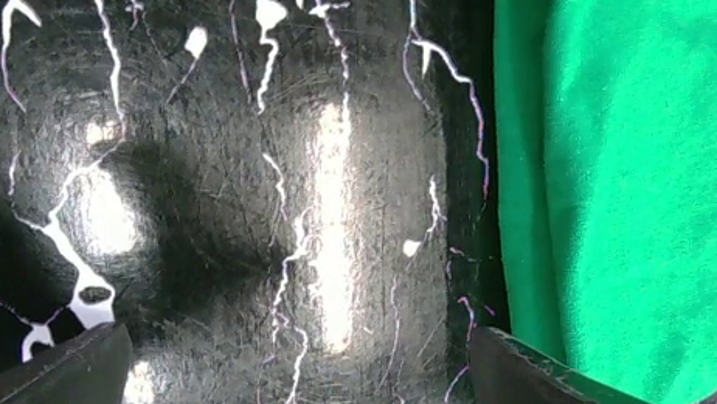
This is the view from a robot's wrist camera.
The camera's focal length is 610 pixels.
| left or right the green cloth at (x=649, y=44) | right |
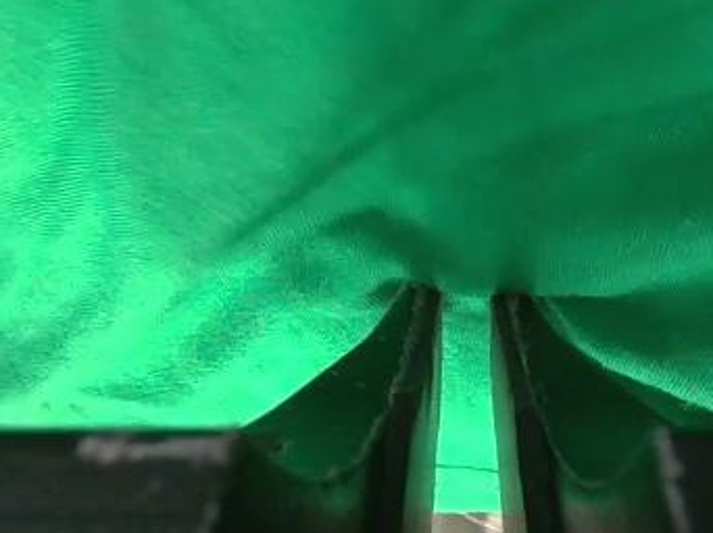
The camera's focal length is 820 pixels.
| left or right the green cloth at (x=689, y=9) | right |
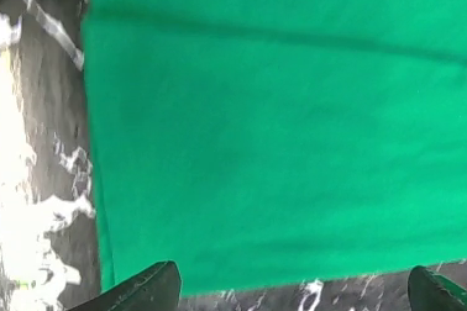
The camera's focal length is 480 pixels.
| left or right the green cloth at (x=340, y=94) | right |
